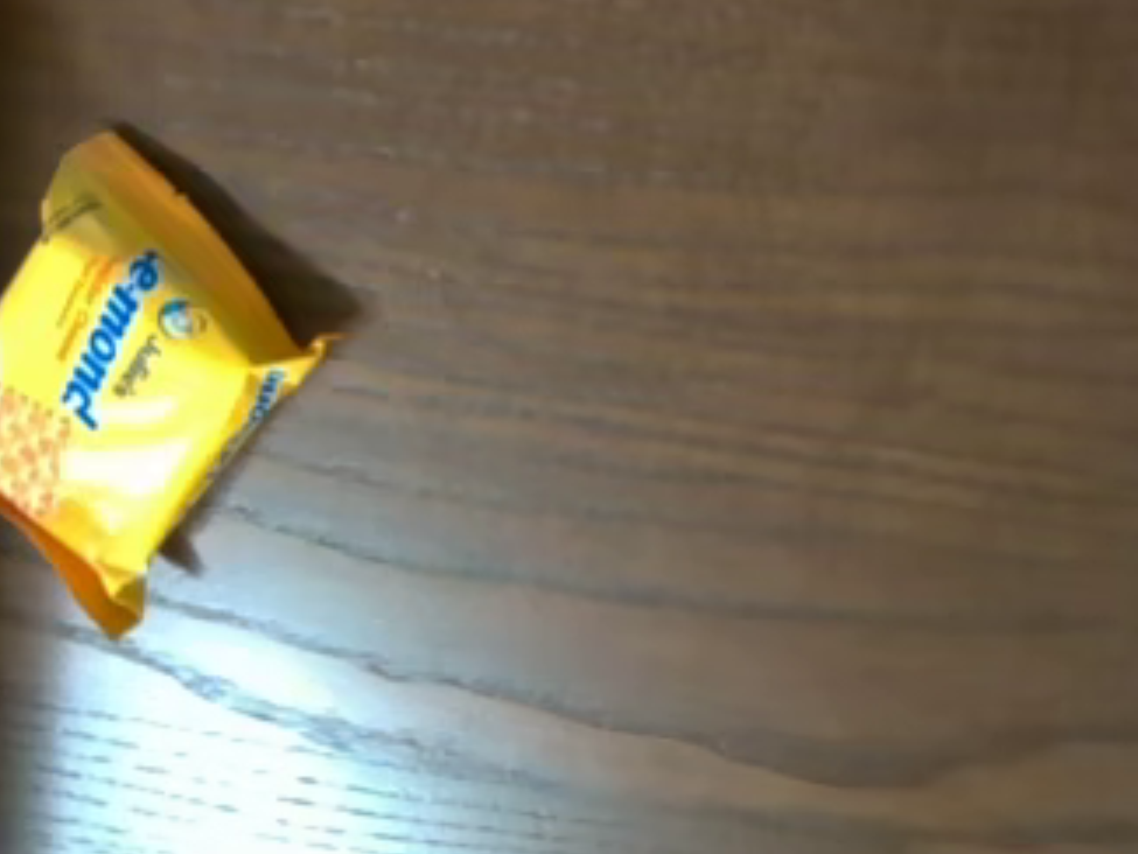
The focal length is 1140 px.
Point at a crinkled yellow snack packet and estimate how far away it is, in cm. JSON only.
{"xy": [134, 362], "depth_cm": 21.4}
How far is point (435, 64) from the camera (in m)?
0.218
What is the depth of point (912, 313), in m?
0.223
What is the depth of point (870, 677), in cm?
24.4
